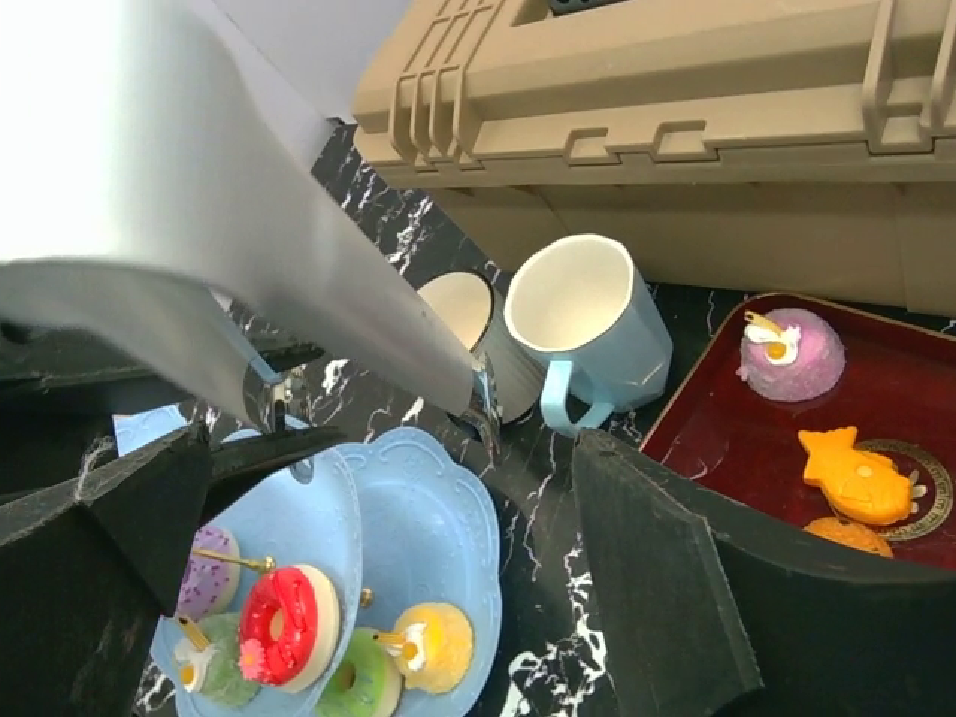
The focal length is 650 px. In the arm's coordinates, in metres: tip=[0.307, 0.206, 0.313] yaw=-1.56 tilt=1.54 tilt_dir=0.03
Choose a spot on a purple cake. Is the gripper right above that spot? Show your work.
Purple cake: at (790, 369)
Spot straight below the gripper: (726, 675)
Offset right in the picture ~ 0.088 m
Offset up in the picture ~ 0.144 m
Picture right, in the arm's axes = (cos(yaw), sin(yaw)) = (cos(-1.56), sin(-1.56)) = (0.011, -1.000)
Picture up, in the arm's axes = (-sin(yaw), cos(yaw)) = (1.000, 0.011)
Move = offset right * picture right + offset up * picture up = 0.088 * (0.011, -1.000) + 0.144 * (1.000, 0.011) = (0.145, -0.086) m
Goal = tip + move = (0.307, 0.206) + (0.145, -0.086) = (0.452, 0.120) m
Distance to move = sqrt(0.145**2 + (-0.086)**2) = 0.169 m
Lined up (within 0.02 m)? 0.169 >= 0.02, so no
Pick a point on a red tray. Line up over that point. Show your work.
Red tray: at (944, 399)
Spot straight below the gripper: (726, 675)
Offset right in the picture ~ 0.149 m
Offset up in the picture ~ 0.113 m
Picture right, in the arm's axes = (cos(yaw), sin(yaw)) = (cos(-1.56), sin(-1.56)) = (0.011, -1.000)
Picture up, in the arm's axes = (-sin(yaw), cos(yaw)) = (1.000, 0.011)
Move = offset right * picture right + offset up * picture up = 0.149 * (0.011, -1.000) + 0.113 * (1.000, 0.011) = (0.115, -0.148) m
Goal = tip + move = (0.307, 0.206) + (0.115, -0.148) = (0.422, 0.058) m
Distance to move = sqrt(0.115**2 + (-0.148)**2) = 0.187 m
Lined up to begin with (within 0.02 m)? 0.187 >= 0.02, so no
